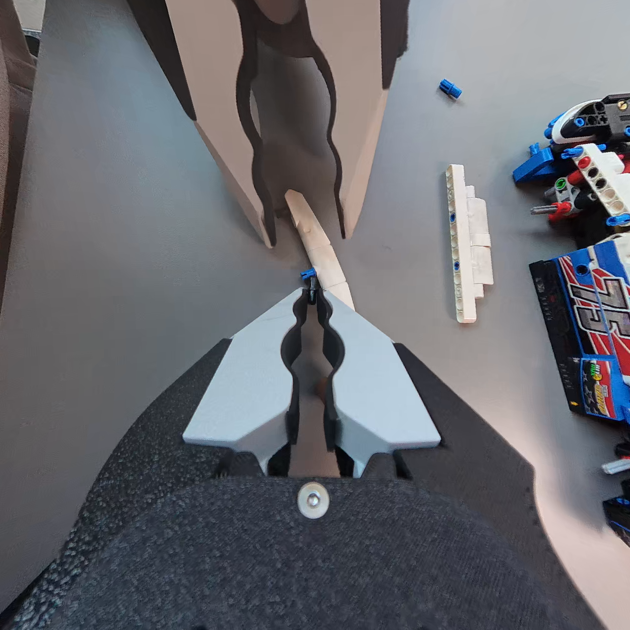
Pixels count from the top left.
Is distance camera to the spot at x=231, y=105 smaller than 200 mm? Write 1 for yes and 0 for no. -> 1
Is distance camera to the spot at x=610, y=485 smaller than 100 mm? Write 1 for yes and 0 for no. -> 0
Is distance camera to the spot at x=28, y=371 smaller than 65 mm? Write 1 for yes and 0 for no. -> 0
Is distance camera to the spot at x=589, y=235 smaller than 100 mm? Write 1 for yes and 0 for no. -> 0
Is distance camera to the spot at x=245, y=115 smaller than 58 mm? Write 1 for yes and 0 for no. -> 0
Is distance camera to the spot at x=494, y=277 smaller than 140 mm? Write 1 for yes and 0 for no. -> 0
